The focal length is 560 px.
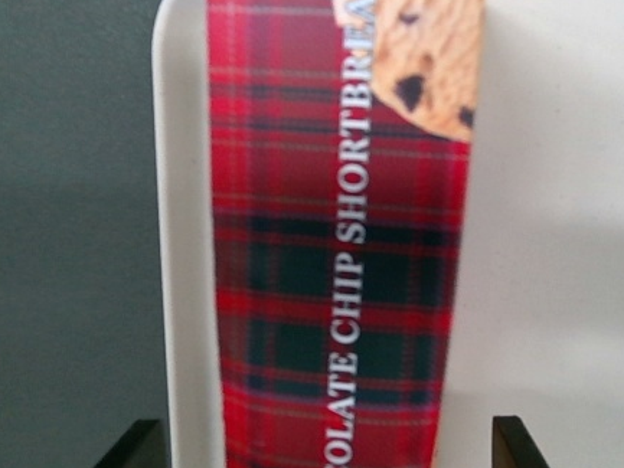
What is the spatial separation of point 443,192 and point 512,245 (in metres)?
0.10

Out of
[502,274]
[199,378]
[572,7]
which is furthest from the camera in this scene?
[199,378]

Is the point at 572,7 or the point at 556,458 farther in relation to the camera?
the point at 556,458

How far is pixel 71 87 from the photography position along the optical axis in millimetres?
185

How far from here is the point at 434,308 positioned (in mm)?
84

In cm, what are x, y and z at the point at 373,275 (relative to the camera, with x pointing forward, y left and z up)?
(8.5, -1.0, -0.6)

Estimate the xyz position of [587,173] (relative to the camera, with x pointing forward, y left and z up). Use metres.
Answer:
(0.157, -0.081, 0.018)

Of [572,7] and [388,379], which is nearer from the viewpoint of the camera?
[388,379]

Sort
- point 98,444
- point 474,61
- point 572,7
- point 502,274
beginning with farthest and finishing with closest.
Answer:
1. point 98,444
2. point 502,274
3. point 572,7
4. point 474,61

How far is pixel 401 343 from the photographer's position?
8.6 centimetres

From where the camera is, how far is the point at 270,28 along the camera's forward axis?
79 millimetres

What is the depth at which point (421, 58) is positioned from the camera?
0.08 meters

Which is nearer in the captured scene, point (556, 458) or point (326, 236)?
point (326, 236)

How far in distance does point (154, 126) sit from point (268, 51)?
9.7 centimetres

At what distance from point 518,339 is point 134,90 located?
0.14 meters

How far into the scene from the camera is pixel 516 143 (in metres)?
0.16

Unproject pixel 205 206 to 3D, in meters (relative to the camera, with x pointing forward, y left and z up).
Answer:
(0.181, 0.033, 0.009)

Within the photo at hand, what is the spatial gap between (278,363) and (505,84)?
10.9 centimetres

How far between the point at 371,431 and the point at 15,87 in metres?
0.16

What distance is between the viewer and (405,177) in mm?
80

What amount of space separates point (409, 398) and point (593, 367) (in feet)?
0.36

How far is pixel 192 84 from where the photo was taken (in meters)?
0.17

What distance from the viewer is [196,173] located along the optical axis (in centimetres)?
17.7
